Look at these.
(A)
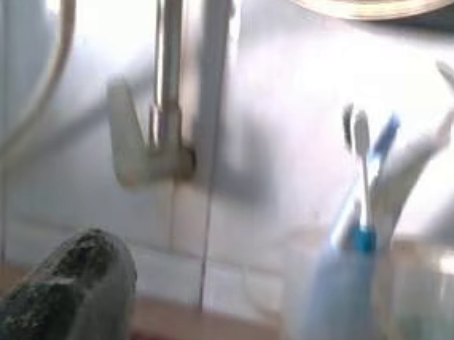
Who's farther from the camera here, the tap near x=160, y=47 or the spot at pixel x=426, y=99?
the tap near x=160, y=47
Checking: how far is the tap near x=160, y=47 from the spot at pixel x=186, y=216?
126 mm
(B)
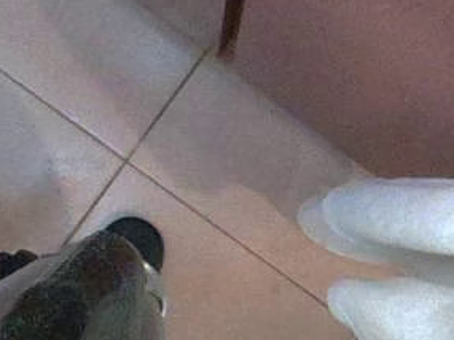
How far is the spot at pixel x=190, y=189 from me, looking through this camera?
640 mm
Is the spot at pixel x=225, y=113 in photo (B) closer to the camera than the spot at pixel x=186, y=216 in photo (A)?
nope
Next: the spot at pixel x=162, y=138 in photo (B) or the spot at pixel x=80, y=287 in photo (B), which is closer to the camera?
the spot at pixel x=80, y=287 in photo (B)
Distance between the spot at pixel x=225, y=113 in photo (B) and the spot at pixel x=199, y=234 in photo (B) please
123 mm
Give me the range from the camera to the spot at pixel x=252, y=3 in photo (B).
421 mm
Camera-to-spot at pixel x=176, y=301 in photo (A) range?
492 mm
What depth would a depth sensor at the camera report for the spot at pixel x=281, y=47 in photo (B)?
456 mm
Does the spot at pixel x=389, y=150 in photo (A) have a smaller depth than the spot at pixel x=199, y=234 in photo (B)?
yep
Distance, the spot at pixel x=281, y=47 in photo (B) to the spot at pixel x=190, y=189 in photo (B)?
225 mm
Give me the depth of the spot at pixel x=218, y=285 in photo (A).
478 mm
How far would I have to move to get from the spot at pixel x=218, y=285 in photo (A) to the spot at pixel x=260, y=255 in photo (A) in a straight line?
42 mm
